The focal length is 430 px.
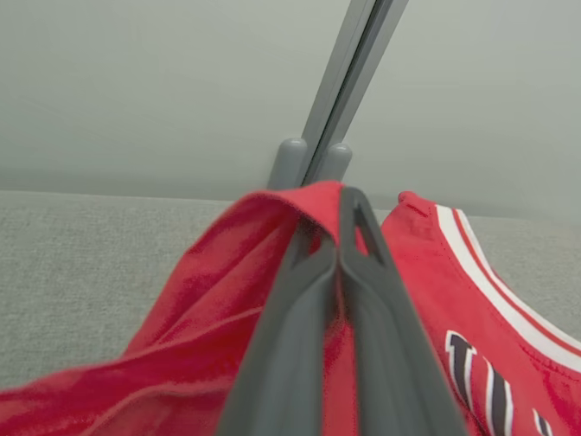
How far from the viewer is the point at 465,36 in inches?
18.81

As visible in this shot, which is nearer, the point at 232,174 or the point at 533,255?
the point at 533,255

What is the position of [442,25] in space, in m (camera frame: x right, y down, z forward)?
(0.177, -0.226, 0.466)

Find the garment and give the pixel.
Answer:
[201, 359]

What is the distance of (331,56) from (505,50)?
0.23 m

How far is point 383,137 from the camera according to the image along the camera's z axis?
0.58m

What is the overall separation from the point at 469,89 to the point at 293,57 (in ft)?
0.79

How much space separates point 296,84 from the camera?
0.51 meters

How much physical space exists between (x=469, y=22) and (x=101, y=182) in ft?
1.65

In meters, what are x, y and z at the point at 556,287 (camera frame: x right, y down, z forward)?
(0.212, 0.057, 0.321)

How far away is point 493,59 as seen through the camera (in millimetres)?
502

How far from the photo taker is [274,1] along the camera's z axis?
16.96 inches

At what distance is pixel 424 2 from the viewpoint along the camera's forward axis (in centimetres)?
44.3

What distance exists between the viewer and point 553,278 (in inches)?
12.96

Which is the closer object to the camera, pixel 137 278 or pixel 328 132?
pixel 137 278

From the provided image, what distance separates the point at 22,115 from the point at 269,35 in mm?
289

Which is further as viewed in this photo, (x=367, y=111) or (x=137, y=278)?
(x=367, y=111)

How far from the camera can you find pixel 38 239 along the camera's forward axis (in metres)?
0.25
